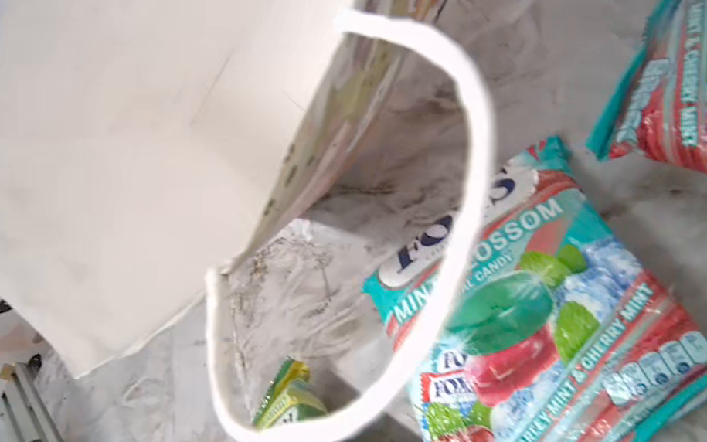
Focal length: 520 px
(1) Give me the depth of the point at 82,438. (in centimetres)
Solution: 49.1 cm
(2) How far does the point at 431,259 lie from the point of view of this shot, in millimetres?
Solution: 282 mm
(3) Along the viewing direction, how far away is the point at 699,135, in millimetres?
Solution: 232 mm
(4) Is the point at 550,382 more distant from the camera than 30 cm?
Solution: No
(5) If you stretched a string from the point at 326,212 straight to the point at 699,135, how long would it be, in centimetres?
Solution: 24.0 cm
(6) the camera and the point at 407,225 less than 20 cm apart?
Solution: No
